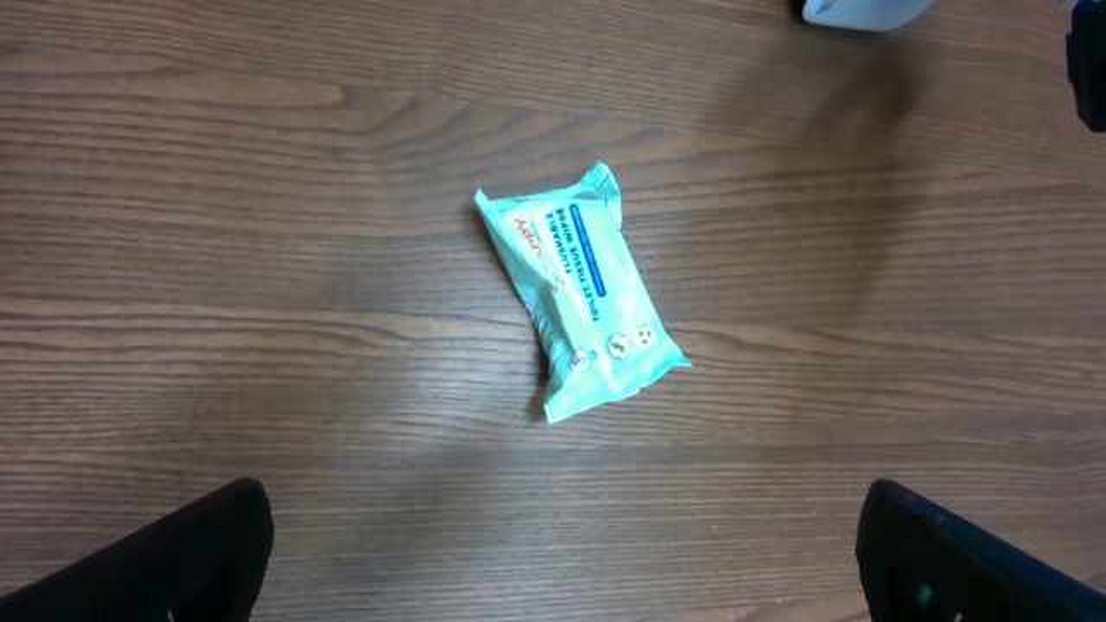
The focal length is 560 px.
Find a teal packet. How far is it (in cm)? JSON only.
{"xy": [612, 351], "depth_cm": 28.6}
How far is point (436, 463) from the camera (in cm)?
28.9
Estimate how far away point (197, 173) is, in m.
0.279
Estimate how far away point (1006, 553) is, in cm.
6.7
